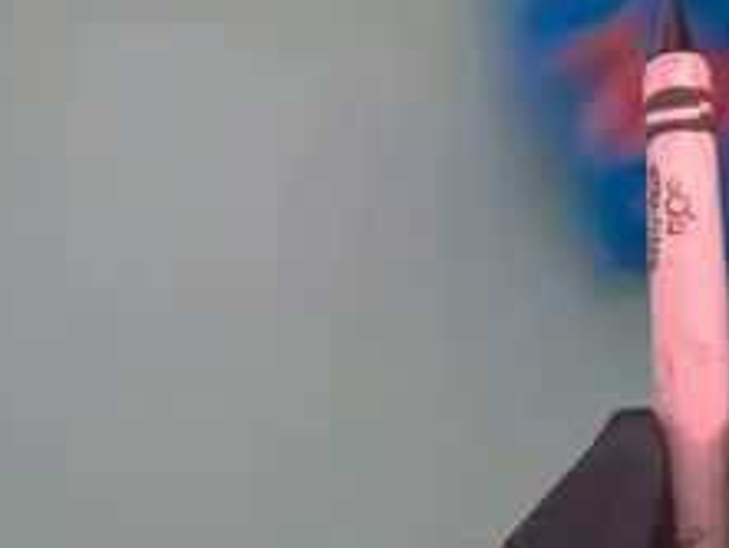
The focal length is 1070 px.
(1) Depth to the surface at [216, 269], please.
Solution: 14.5 inches.
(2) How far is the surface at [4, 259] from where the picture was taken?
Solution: 14.9 inches.
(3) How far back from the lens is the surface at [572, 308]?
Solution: 13.3 inches.
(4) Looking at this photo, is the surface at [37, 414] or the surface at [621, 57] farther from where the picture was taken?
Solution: The surface at [621, 57].
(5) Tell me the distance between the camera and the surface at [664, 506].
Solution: 3.2 inches.
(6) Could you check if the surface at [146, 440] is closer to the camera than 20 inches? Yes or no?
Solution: Yes.
